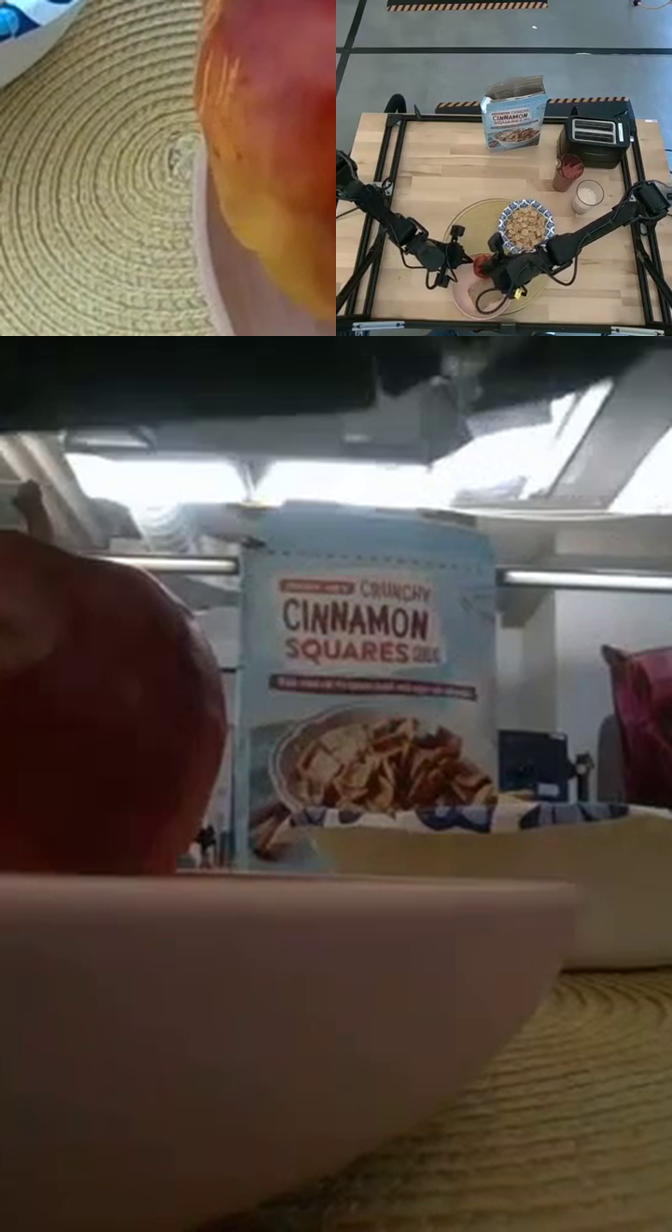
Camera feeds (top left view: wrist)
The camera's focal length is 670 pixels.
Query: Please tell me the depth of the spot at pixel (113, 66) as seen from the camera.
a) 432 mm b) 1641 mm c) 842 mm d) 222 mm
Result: d) 222 mm
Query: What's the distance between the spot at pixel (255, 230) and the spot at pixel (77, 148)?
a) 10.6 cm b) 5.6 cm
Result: a) 10.6 cm
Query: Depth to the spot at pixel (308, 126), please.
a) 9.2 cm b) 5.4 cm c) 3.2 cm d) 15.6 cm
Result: a) 9.2 cm
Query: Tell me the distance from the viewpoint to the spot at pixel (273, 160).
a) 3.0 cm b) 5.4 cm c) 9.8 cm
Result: c) 9.8 cm
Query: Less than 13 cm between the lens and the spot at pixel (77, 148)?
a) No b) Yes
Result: a) No
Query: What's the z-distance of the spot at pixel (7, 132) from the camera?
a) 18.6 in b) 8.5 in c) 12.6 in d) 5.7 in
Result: b) 8.5 in
